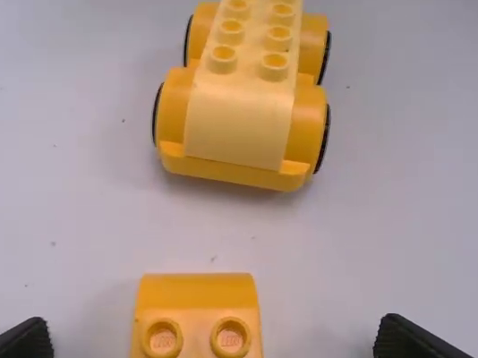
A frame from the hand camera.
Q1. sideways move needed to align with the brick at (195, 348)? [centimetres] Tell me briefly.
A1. Probably 0.5 cm left.

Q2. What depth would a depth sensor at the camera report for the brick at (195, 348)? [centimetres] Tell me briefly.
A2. Approximately 8.4 cm.

